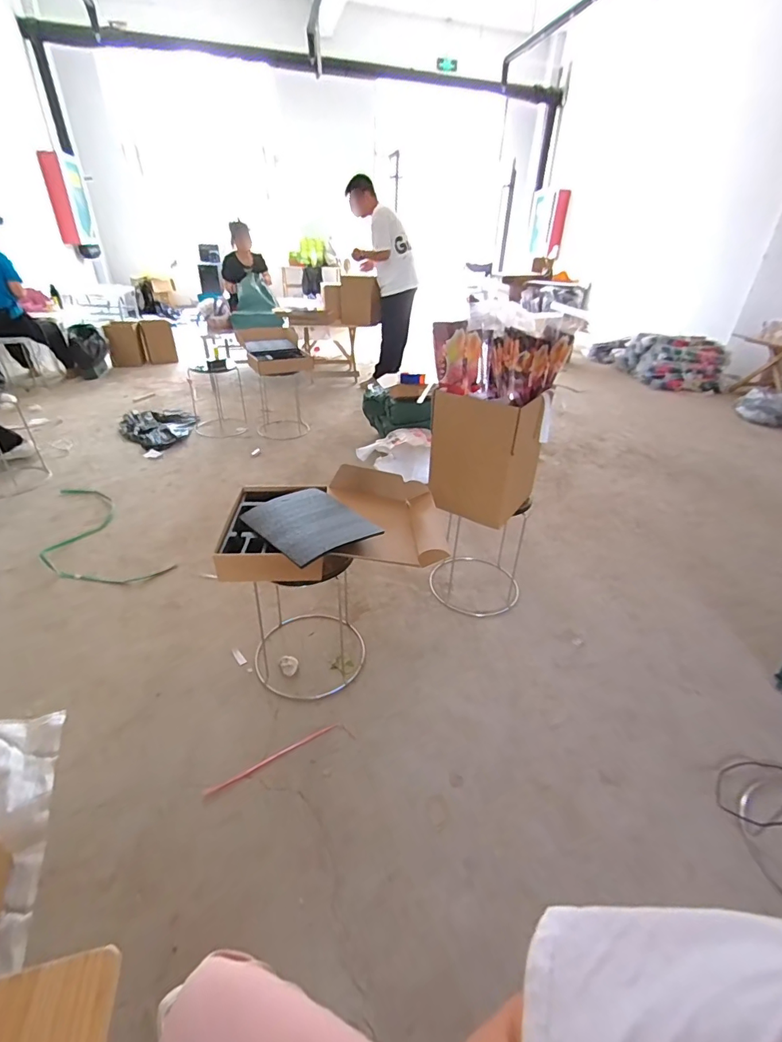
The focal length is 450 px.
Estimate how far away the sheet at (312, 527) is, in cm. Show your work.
Edge pixels: (241, 516), (383, 531)
Actual size ≈ 38.3 cm
Size in the image = √((383 − 241)² + (531 − 516)²) = 143 px
Distance = focal length × actual size ÷ size in the image = 450 × 38.3 ÷ 143 = 120.5 cm
